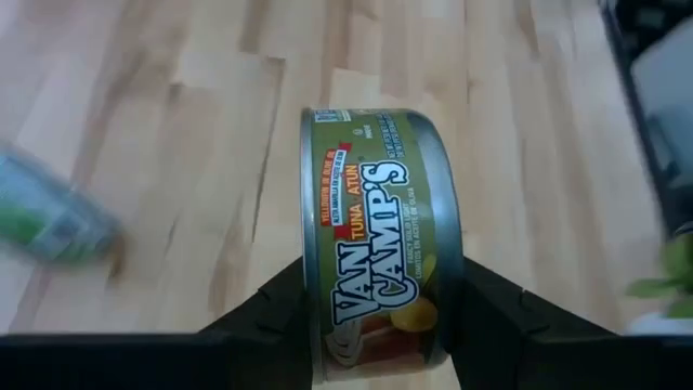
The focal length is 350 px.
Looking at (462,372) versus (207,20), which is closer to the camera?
(462,372)

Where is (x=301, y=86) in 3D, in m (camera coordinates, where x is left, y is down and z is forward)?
(0.043, -0.100, 0.313)

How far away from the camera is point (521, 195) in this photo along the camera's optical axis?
31.1cm

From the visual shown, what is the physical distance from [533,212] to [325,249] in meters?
0.282

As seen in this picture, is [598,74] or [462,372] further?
[598,74]

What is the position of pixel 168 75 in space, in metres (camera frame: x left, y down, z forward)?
(0.153, -0.104, 0.293)

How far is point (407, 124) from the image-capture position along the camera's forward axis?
9.7 centimetres

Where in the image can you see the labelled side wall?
[373, 293]

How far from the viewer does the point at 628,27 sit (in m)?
0.590

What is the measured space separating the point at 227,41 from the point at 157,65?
64 mm

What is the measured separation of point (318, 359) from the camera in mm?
84

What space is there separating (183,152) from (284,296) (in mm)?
238

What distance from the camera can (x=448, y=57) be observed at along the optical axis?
0.359m

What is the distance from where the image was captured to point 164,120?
27.8 centimetres

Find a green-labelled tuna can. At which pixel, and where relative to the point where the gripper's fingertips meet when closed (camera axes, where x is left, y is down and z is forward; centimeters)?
(378,234), offset (0.4, -1.1, -3.1)

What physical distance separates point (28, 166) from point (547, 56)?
0.457 metres

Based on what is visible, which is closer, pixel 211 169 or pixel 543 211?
pixel 211 169

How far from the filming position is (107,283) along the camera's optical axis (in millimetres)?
230

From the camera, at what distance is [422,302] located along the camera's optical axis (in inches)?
3.16
